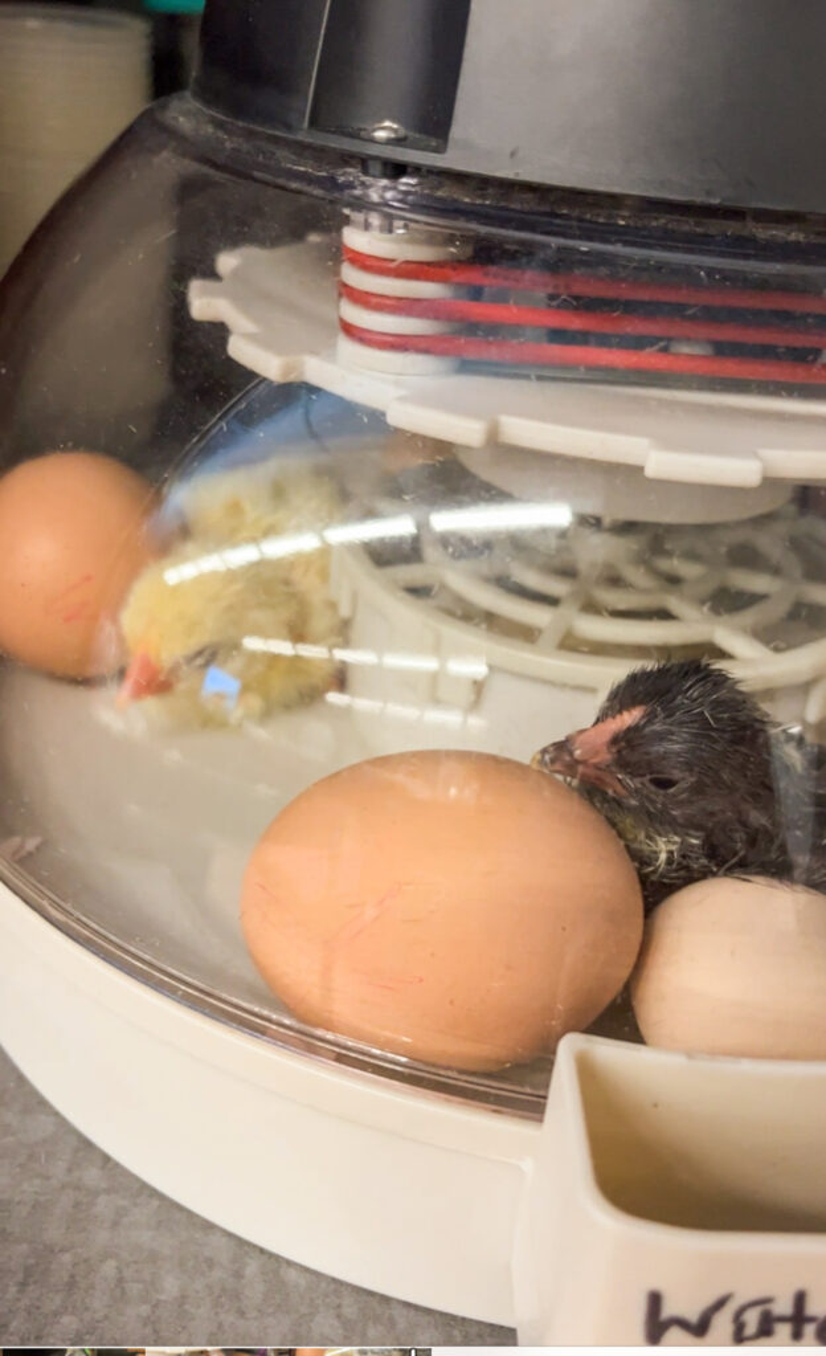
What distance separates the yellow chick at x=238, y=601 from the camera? The yellow chick at x=238, y=601 sits about 34 cm away.
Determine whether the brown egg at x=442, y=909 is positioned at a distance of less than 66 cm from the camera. Yes.
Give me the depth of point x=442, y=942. Approximately 30 cm.
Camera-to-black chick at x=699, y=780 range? About 33 cm.
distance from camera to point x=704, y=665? Estimated at 33 cm.
